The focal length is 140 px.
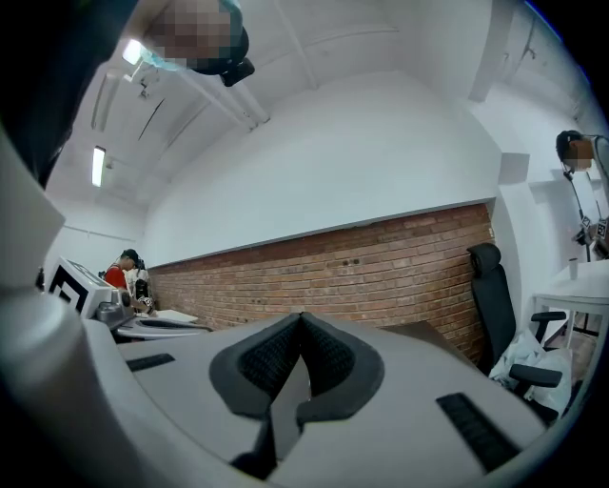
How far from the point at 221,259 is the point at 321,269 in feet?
3.451

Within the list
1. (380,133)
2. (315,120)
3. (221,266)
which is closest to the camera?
(380,133)

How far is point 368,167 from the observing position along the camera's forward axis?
2.790 feet

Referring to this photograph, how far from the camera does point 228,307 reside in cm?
121.1

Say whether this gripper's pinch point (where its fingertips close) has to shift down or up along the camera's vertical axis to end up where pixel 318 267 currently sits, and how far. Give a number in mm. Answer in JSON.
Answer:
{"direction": "down", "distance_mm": 152}

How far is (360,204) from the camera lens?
0.830m

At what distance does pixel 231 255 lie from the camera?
1313 mm

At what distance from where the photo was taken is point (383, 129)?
0.857 meters

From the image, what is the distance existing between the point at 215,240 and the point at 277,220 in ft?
2.324

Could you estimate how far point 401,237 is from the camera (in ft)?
2.693

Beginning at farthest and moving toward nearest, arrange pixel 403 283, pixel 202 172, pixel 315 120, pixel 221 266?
pixel 202 172 > pixel 221 266 > pixel 315 120 > pixel 403 283

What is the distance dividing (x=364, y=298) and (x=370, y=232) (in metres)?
0.436

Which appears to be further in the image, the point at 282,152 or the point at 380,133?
the point at 282,152

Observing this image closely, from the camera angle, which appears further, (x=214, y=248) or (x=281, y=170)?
(x=214, y=248)

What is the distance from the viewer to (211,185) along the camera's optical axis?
1496 millimetres

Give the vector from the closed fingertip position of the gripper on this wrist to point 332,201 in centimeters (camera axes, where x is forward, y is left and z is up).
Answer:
(79.3, -19.5, 28.9)

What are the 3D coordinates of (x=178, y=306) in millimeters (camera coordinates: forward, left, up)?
(1578, 1828, -999)

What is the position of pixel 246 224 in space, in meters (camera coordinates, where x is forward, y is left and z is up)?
(1.133, 0.466, 0.113)

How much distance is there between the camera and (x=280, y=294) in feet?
3.442

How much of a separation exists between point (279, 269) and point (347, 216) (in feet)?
2.106

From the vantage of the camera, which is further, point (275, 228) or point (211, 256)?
point (211, 256)

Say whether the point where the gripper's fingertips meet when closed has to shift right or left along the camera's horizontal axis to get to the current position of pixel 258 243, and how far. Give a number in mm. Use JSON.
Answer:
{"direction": "left", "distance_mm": 341}

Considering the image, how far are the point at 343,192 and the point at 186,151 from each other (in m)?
2.795

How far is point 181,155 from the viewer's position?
1921 millimetres

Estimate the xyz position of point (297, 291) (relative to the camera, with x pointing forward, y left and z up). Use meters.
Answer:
(1.006, 0.045, -0.387)

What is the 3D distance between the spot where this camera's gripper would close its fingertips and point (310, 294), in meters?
0.927

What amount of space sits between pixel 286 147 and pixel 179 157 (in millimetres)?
2380
